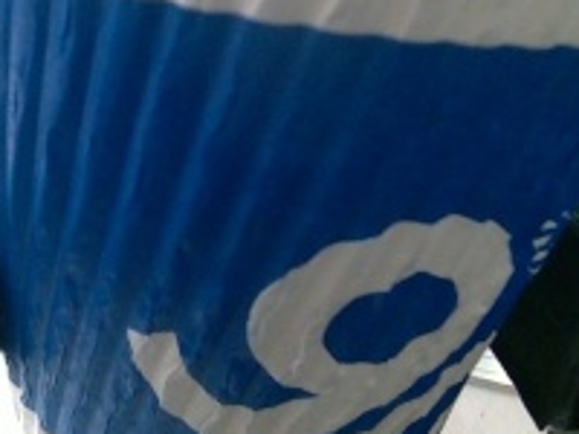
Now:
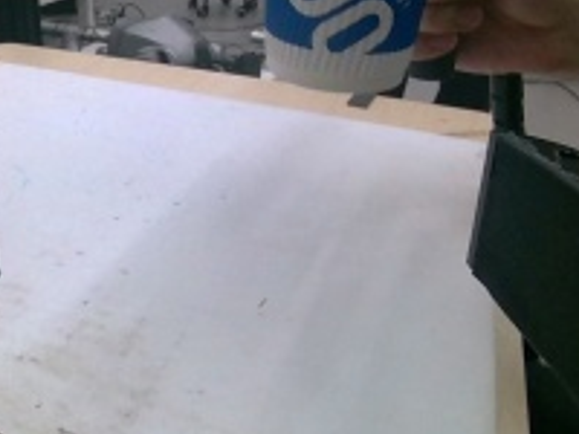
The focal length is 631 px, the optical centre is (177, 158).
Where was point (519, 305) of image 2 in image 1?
on the gripper
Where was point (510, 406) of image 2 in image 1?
out of view
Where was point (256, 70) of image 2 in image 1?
hidden
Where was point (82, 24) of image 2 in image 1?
out of view
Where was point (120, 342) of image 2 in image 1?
out of view
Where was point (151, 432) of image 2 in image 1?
out of view
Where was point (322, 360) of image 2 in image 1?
out of view
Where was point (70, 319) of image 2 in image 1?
out of view
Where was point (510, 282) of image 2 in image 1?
on the gripper
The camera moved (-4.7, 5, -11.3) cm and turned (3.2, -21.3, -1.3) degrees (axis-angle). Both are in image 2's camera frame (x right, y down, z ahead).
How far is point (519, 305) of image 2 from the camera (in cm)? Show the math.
Same point in image 1: it moves with the camera, so can't triangulate
Depth by eye ≈ 8.7 cm
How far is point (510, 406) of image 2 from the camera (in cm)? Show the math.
Same point in image 1: out of view, so can't triangulate
Depth by eye ≈ 27.3 cm
